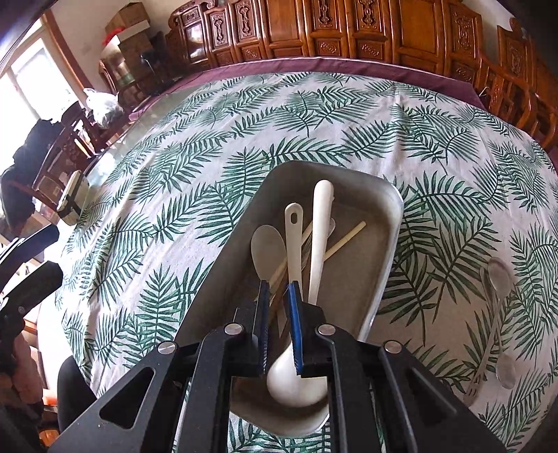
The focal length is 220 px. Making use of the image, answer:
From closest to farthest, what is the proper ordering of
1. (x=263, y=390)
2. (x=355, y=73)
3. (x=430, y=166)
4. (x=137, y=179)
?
(x=263, y=390), (x=430, y=166), (x=137, y=179), (x=355, y=73)

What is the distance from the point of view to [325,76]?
40.0cm

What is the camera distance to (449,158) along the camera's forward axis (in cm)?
21.9

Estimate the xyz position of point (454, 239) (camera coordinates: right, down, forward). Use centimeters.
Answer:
(18.7, 0.5, 17.1)

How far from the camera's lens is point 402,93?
31.8 cm

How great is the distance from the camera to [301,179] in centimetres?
20.7

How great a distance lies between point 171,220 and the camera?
27.3 cm

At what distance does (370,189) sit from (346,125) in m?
0.174

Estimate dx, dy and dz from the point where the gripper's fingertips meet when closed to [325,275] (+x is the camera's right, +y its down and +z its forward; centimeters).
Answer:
(4.2, 0.0, 6.0)

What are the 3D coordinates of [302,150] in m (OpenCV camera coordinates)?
(0.035, -0.117, 0.279)

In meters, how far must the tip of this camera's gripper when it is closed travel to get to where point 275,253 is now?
0.065

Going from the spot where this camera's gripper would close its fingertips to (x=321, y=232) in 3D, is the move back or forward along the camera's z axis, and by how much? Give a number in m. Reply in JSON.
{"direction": "forward", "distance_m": 0.022}

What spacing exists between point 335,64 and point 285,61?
285 mm

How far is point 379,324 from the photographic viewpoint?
158 mm

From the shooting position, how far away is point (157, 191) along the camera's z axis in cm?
31.7

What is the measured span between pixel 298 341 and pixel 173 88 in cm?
163.8

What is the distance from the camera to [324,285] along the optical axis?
18.5cm

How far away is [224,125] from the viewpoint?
14.46 inches

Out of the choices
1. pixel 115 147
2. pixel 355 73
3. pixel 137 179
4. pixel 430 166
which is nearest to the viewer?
pixel 430 166

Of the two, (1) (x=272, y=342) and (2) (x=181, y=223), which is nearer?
(1) (x=272, y=342)

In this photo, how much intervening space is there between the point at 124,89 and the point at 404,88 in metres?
1.735

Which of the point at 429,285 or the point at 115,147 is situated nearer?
the point at 429,285

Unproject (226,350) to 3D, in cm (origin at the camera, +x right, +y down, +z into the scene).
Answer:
(-1.9, 4.2, 6.9)

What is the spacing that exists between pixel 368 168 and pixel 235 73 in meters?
1.057

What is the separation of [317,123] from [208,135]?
204 mm

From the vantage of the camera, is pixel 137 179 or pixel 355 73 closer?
pixel 137 179

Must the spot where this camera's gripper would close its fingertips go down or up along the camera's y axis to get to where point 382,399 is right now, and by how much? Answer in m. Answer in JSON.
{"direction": "down", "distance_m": 0.020}
